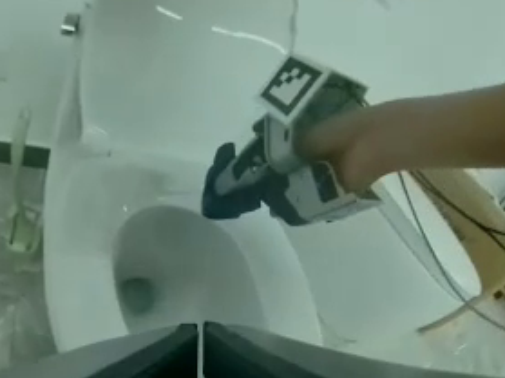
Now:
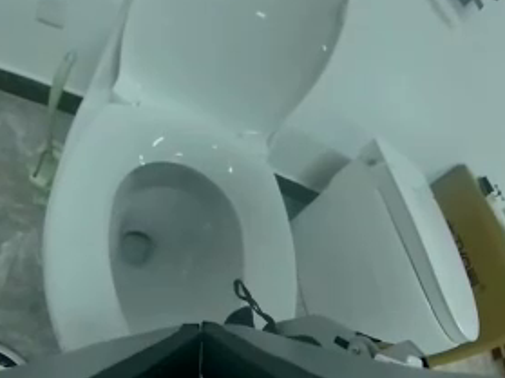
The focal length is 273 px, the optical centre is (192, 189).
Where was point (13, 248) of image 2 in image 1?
[8, 324]
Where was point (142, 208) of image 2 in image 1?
[136, 254]
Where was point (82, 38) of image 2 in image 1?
[30, 88]
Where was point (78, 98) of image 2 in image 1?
[44, 151]
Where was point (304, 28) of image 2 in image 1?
[261, 42]
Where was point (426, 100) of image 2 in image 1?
[377, 80]
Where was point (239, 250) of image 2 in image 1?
[247, 278]
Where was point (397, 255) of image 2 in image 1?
[387, 235]
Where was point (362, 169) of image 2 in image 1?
hidden
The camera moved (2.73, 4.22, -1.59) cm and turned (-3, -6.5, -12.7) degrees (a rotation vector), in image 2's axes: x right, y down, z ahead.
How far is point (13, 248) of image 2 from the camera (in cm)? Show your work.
Same point in image 1: (8, 324)
Lens distortion: too large to triangulate
Estimated depth ~ 59.9 cm
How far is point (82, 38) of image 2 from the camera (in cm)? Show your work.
Same point in image 1: (30, 88)
Lens distortion: too large to triangulate
Estimated depth ~ 72.4 cm
